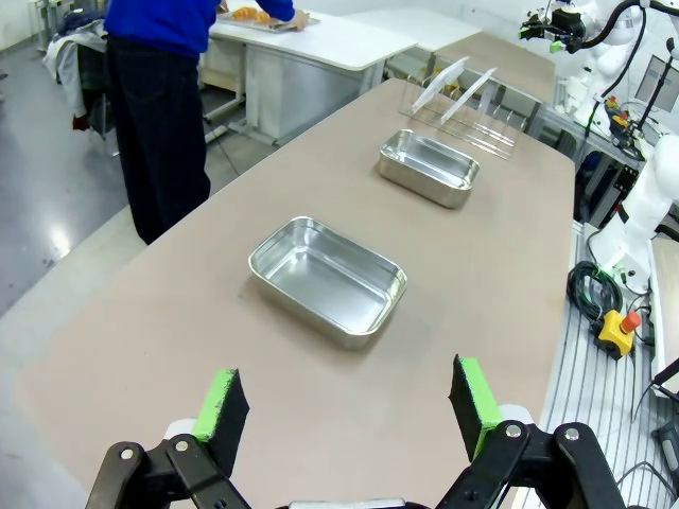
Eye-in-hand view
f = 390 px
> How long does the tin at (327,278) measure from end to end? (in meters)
End to end, the tin at (327,278) spans about 0.190 m.
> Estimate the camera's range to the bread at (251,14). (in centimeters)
Relative to the camera, the bread at (251,14) sits at a depth of 140.2 cm.
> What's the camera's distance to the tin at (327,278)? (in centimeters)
From where the picture was taken, the tin at (327,278) is about 53.6 cm away.
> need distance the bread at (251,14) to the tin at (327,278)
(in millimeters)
distance from the bread at (251,14) to the tin at (327,278) is roughly 1437 mm
